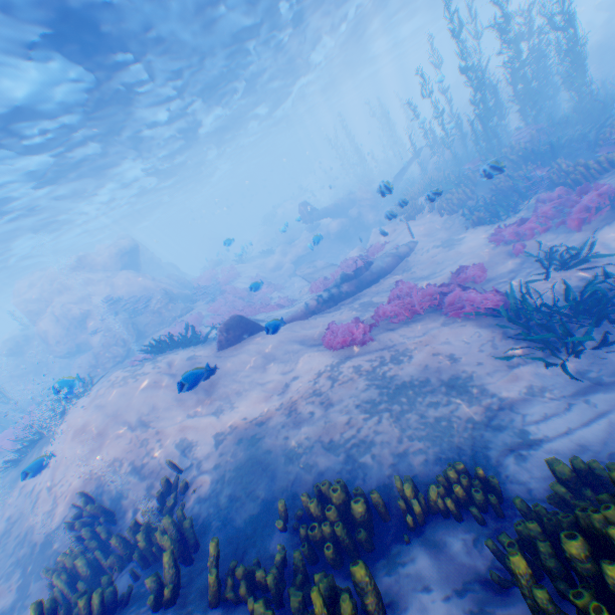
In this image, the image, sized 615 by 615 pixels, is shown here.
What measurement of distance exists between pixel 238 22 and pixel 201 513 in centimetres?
1975

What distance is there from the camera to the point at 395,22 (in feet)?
101

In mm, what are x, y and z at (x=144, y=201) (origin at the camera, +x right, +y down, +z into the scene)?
(-20672, -13442, 40356)

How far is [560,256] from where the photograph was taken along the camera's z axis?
8.54m

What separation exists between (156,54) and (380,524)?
18454 mm

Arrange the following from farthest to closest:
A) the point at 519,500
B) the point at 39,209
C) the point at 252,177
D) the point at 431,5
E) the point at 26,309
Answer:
the point at 252,177, the point at 431,5, the point at 26,309, the point at 39,209, the point at 519,500

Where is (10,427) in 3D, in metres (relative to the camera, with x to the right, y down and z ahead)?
(-15.02, 6.06, 16.18)

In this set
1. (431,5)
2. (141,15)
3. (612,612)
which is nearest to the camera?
(612,612)

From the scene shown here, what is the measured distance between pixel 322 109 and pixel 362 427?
5959cm

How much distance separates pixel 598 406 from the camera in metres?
5.21

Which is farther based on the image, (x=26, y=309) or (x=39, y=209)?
(x=26, y=309)

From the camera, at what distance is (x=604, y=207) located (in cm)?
915

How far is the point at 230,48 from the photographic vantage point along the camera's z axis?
17.1 metres

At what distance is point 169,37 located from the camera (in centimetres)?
1323

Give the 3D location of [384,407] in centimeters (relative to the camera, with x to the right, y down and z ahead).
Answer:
(162, 210, 681)

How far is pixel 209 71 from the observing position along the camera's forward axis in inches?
713

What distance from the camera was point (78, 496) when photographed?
7747 mm

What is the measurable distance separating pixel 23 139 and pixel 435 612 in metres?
20.2

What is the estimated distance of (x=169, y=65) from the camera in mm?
15173

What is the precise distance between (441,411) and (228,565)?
4444 mm

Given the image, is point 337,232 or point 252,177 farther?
point 252,177

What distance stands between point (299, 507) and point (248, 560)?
1.04 meters
